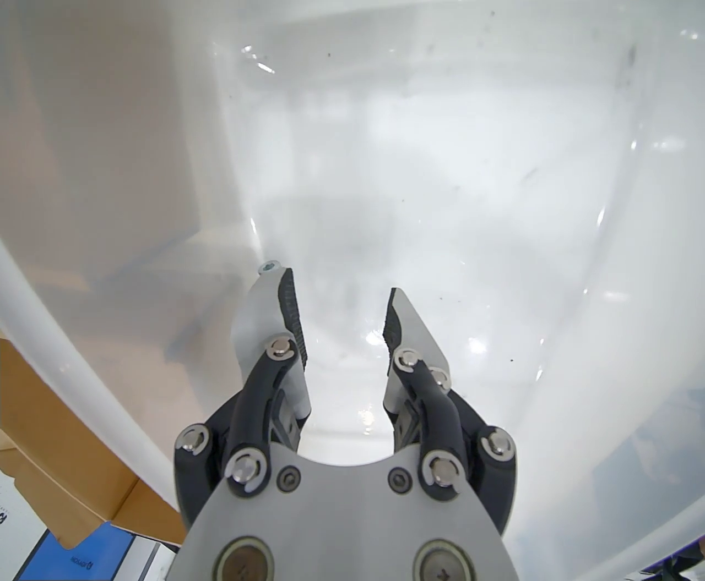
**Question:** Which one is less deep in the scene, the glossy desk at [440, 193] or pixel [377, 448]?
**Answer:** Going with the glossy desk at [440, 193].

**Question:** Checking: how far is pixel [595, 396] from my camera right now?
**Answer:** The depth is 0.168 m.

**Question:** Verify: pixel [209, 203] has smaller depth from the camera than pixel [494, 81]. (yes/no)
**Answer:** No.

